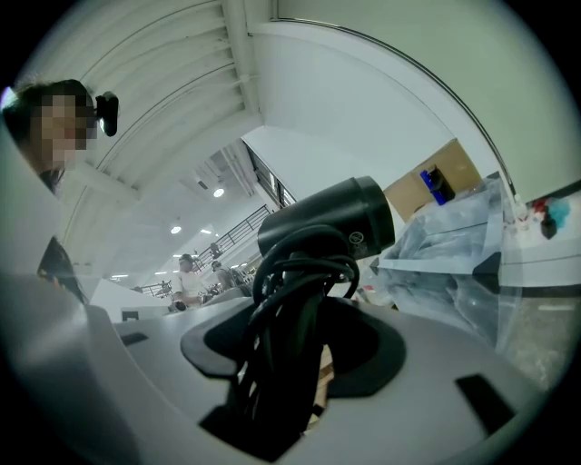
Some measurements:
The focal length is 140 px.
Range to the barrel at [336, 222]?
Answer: 0.104 m
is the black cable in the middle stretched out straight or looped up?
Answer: It's looped up in a bundle.
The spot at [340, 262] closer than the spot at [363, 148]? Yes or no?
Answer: yes
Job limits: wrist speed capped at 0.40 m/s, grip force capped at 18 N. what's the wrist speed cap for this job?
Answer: The wrist speed cap is 0.40 m/s.
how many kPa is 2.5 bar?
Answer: 2.5 bar is 250 kPa.
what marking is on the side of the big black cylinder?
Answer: a small round logo
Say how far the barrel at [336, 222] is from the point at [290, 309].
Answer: 0.072 m
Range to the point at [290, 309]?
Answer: 0.089 m
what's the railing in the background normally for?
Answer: It keeps people from falling off a raised level or stairs.
